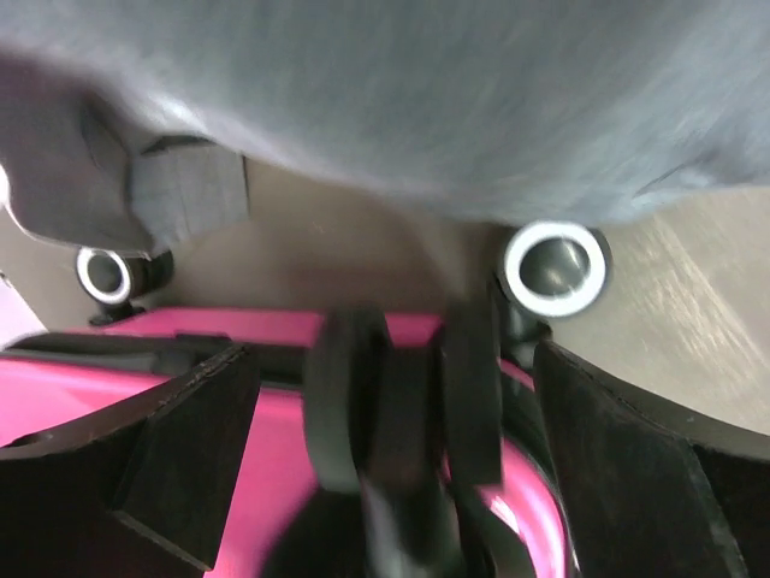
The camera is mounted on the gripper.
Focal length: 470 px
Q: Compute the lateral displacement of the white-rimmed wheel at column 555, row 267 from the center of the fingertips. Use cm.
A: 7.8 cm to the right.
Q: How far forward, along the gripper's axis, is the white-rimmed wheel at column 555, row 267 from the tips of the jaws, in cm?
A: 7.4 cm.
